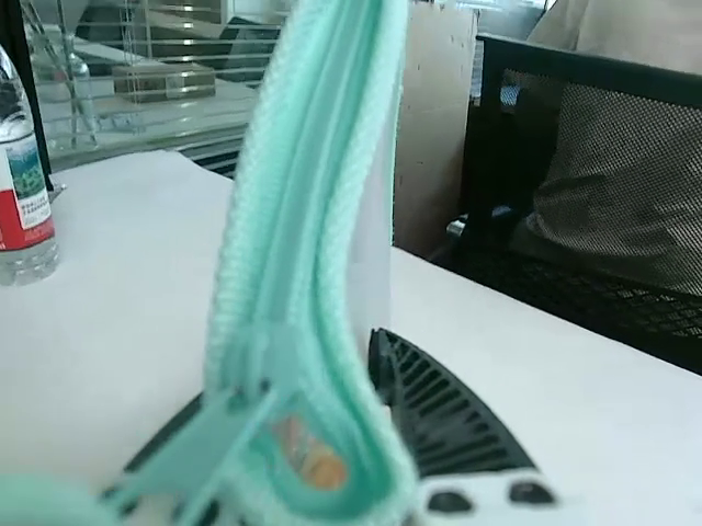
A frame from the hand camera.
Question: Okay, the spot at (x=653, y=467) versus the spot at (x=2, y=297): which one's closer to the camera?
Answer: The spot at (x=653, y=467)

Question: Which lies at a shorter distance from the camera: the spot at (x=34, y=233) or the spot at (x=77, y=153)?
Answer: The spot at (x=34, y=233)

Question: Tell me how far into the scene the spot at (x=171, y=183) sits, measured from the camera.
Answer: Approximately 21.1 in

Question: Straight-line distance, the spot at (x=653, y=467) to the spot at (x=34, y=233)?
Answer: Approximately 17.5 in

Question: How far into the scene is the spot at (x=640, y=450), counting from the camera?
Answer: Approximately 11.6 in

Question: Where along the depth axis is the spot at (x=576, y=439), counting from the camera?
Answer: Approximately 11.7 in

